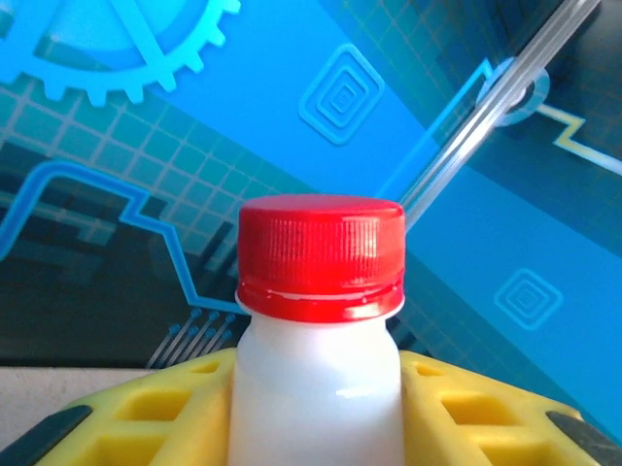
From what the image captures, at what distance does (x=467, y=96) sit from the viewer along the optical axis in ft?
2.191

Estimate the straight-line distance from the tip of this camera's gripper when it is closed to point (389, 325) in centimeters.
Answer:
64.5

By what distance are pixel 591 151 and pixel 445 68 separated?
0.842 ft

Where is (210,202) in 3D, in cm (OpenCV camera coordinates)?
(-13.7, -4.1, 51.7)

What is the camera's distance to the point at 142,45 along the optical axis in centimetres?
37.1

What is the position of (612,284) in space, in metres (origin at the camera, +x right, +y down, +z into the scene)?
(0.415, 0.072, 0.514)

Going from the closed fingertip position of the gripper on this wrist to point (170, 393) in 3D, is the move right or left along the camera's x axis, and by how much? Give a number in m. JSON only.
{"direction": "left", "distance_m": 0.027}

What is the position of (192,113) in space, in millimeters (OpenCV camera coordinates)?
(-137, -138, 436)

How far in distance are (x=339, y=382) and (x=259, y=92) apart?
1.475ft

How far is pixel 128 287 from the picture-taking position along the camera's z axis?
20.61 inches

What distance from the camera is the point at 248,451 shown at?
71mm

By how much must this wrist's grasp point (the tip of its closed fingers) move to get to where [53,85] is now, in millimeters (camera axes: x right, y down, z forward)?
(-243, -172, 258)

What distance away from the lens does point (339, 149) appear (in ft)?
1.917

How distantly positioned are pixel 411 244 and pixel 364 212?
0.681 metres

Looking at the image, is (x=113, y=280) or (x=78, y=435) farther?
(x=113, y=280)

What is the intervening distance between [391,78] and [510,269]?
1.163 ft

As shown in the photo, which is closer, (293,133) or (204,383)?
(204,383)

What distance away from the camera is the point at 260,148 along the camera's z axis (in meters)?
0.510

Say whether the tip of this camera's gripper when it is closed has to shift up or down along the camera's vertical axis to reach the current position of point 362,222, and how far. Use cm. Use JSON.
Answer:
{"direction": "up", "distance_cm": 3.6}

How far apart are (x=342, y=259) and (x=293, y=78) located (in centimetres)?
45.9

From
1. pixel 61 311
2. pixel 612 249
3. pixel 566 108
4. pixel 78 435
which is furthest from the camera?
pixel 566 108

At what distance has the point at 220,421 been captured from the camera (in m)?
0.070

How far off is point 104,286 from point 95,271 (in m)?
0.030

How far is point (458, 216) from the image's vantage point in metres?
0.682

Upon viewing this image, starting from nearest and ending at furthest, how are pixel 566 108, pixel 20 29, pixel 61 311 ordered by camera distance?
pixel 20 29, pixel 61 311, pixel 566 108

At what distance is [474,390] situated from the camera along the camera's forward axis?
6.9 centimetres

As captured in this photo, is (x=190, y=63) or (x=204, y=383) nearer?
(x=204, y=383)
